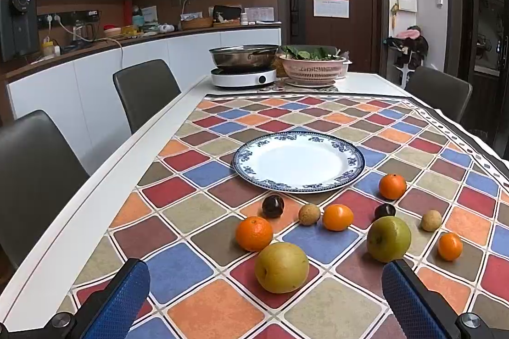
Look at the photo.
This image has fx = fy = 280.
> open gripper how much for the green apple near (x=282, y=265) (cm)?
4.8 cm
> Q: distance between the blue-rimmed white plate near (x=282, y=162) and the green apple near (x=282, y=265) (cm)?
26.1 cm
